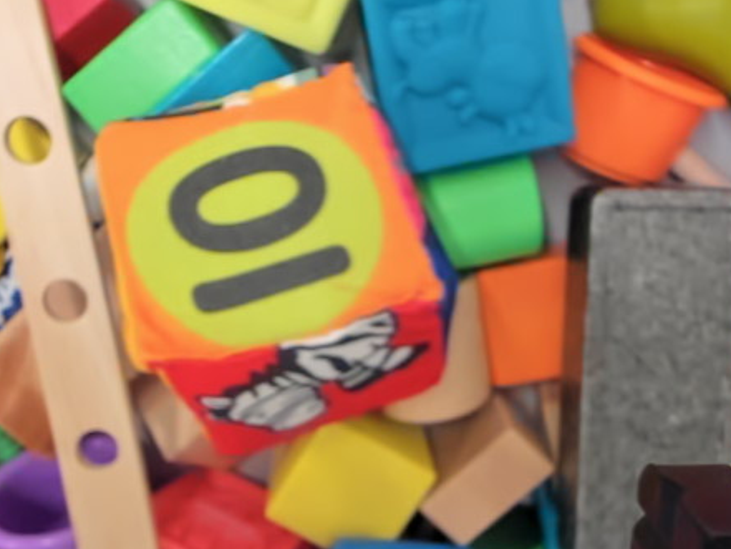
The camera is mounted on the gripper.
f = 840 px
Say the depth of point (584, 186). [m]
0.308 metres
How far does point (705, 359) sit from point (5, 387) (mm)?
238 millimetres
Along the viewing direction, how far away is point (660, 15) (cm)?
25.9 centimetres
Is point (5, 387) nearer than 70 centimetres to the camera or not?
yes
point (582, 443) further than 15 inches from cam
no
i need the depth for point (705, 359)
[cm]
27.0 centimetres
